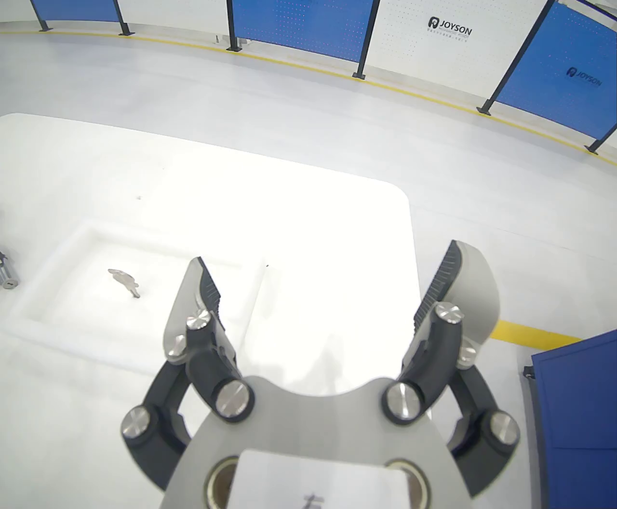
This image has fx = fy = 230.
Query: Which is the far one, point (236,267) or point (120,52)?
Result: Point (120,52)
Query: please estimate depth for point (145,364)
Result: 0.247 metres
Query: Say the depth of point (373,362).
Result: 0.271 metres
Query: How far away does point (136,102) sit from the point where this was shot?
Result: 1.651 metres
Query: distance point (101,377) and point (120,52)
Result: 3.365 metres
